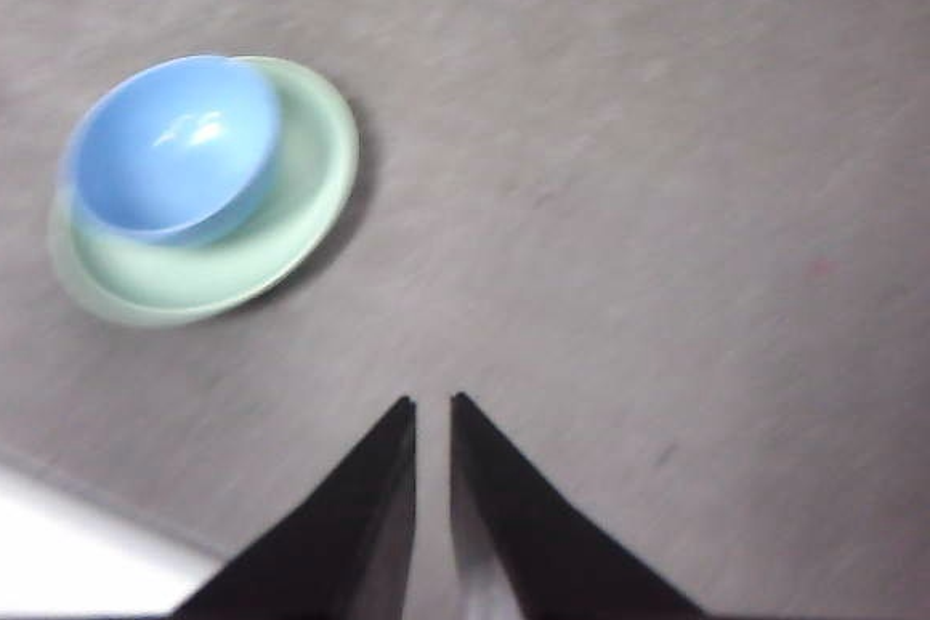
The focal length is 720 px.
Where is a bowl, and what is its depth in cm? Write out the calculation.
Location: (169, 164)
Endpoints: (69, 150), (274, 150)
Size in the image = 274 − 69 = 205 px
True size ≈ 13.1 cm
Depth = focal length × true size ÷ size in the image = 720 × 13.1 ÷ 205 = 46.0 cm
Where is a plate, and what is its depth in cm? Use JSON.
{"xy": [133, 284], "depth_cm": 46.8}
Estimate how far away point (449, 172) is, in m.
0.48
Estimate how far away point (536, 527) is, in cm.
8.0
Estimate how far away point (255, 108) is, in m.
0.47
